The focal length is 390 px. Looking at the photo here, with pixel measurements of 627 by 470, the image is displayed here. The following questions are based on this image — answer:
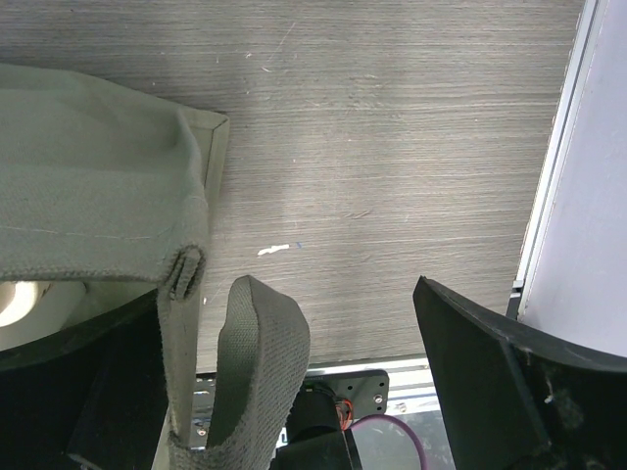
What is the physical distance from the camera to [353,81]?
0.34 meters

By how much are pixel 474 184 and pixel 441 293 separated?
0.994ft

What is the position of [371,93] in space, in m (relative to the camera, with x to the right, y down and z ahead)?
(0.057, -0.130, 0.342)

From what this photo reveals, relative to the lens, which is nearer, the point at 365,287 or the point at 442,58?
the point at 442,58

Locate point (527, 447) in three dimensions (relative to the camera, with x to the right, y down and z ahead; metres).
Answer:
(0.045, 0.042, 0.077)

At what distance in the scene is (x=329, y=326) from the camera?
0.44 metres

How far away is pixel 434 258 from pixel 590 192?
0.585 feet

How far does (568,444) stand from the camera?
0.07 metres

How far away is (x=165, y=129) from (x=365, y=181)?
187 mm

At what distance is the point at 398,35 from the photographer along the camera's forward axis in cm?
32.6

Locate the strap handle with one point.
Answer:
[257, 362]

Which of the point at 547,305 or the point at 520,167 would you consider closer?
the point at 520,167

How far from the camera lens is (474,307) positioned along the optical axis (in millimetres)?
111

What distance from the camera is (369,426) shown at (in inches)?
20.01

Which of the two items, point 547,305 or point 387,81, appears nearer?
point 387,81

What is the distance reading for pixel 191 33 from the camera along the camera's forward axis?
0.30 m

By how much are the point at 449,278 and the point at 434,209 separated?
0.09 m

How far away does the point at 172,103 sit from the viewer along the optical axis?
0.32 meters
